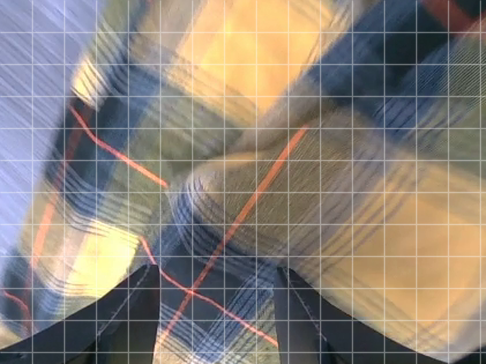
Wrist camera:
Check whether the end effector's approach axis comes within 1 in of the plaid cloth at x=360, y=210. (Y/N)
N
